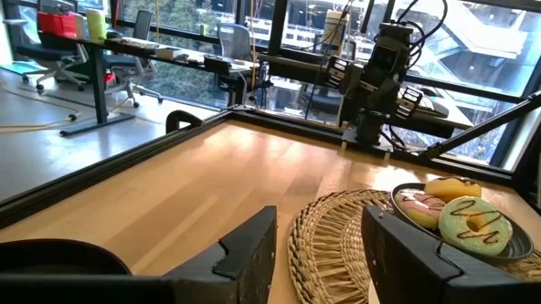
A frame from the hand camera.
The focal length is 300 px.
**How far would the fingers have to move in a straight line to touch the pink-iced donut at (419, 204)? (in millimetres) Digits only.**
358

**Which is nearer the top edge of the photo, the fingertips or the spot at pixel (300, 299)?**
the fingertips

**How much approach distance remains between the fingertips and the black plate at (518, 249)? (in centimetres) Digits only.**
23.4

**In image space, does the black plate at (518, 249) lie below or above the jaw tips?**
below

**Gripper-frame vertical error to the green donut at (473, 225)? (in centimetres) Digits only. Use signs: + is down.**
14.6

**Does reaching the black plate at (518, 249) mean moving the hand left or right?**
right

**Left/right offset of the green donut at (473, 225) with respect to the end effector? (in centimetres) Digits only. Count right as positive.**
22.2

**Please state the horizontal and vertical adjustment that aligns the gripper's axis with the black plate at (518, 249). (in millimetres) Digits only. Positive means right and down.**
287, 181

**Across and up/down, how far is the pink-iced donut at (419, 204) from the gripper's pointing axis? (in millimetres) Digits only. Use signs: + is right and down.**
167, 140

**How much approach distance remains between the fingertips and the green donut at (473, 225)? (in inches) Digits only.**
9.4

